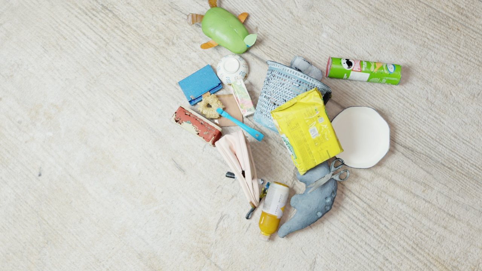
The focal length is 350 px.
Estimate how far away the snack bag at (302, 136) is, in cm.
102.2
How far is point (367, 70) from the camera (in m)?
1.12
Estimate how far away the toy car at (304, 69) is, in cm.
119.2
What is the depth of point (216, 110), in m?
1.14
